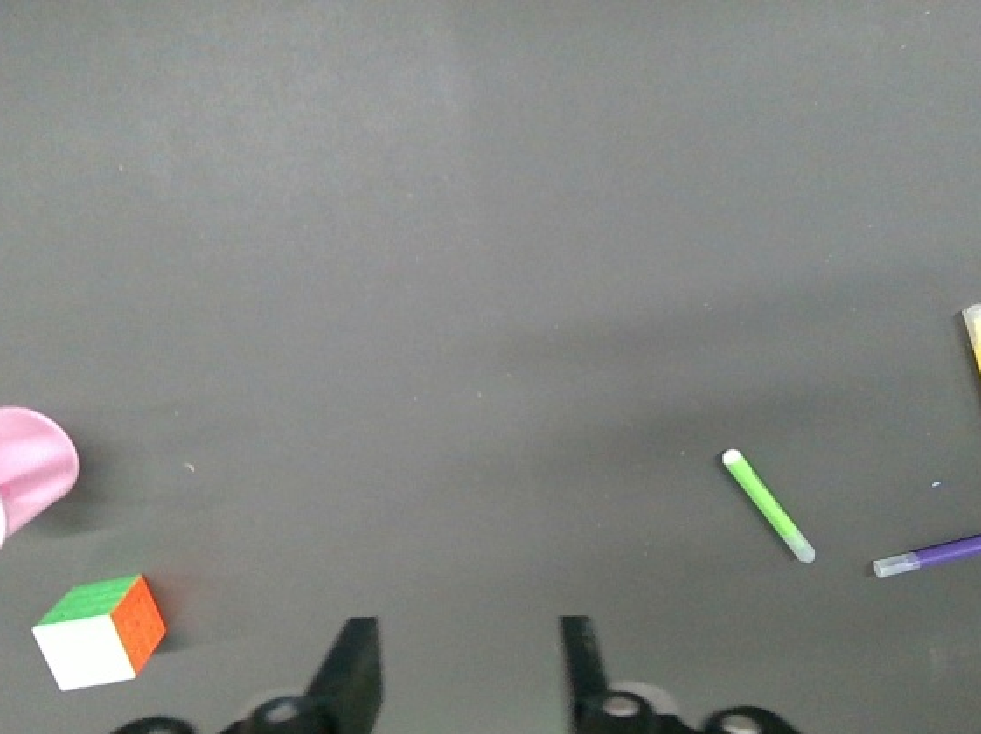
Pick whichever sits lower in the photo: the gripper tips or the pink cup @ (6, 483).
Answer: The gripper tips.
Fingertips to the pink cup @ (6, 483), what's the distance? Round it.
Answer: Approximately 44 cm.
